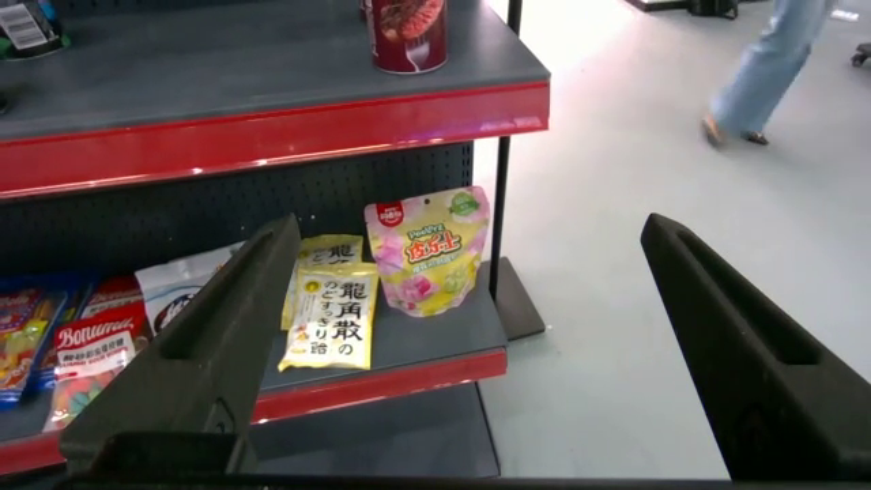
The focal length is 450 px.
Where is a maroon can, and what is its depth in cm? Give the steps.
Pixel: (406, 21)
Edge pixels: (370, 36), (445, 36)
Span in the image = 445 − 370 = 75 px
True span ≈ 6.1 cm
Depth = focal length × true span / span in the image = 450 × 6.1 / 75 = 36.6 cm
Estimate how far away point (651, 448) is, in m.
1.081
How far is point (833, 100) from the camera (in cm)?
232.6
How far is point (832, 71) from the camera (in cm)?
254.3
